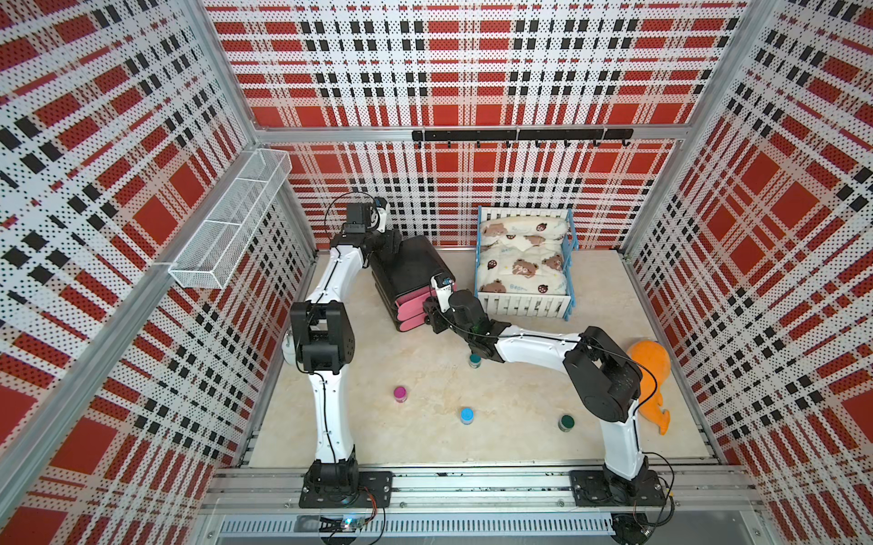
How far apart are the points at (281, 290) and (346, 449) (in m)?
0.63
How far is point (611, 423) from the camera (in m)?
0.53
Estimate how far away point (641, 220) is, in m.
1.14
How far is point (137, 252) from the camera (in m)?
0.59
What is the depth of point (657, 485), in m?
0.75
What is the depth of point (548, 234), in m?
1.06
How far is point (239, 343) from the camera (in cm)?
87.3
